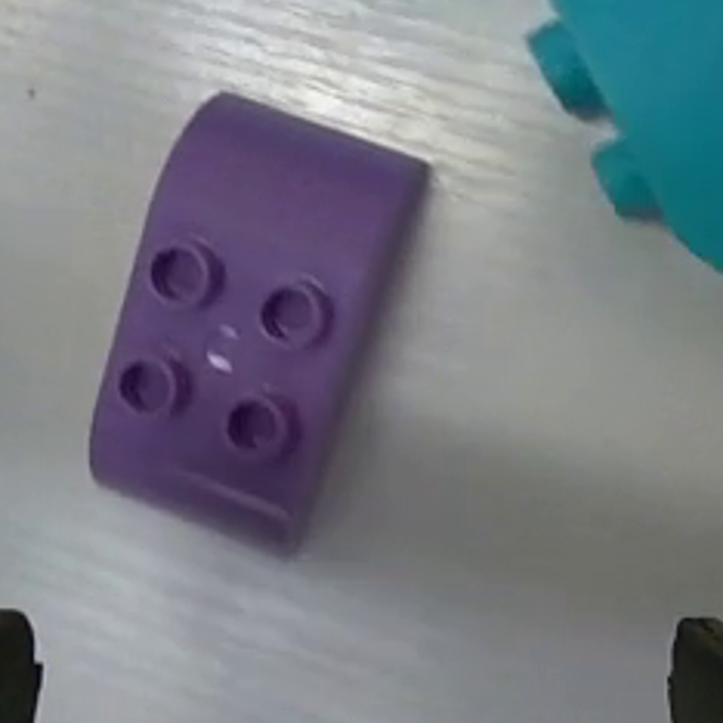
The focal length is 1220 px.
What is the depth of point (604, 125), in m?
0.17
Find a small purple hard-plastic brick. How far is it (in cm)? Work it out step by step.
Pixel: (282, 217)
Opposite edges: (178, 510), (313, 125)
Size in pixels = √((313 - 178)² + (510 - 125)²) = 408 px
True size ≈ 5.7 cm
Depth = focal length · true size / size in pixels = 1220 · 5.7 / 408 = 17.0 cm
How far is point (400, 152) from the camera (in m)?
0.17
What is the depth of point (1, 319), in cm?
19.0
